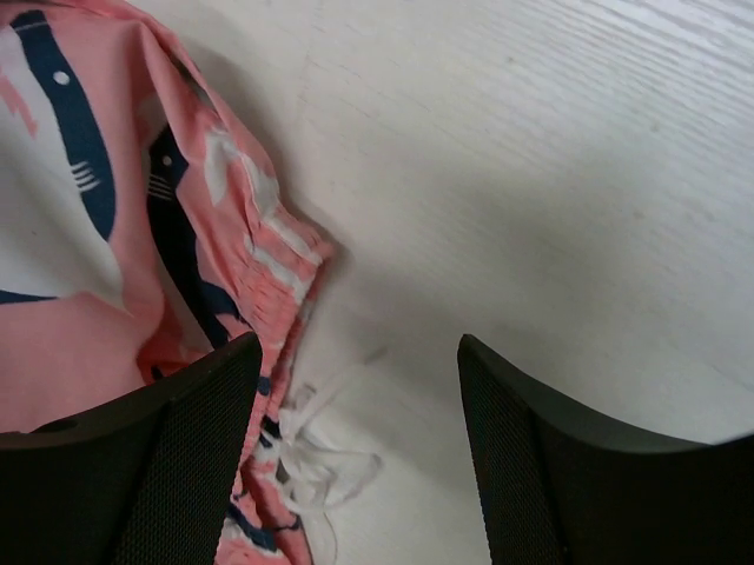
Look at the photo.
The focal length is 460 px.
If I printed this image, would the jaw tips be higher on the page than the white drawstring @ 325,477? Yes.
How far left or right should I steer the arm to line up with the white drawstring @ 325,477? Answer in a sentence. To line the gripper up with the white drawstring @ 325,477, it needs to move 2.1 cm left.
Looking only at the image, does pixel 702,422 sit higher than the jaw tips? No.
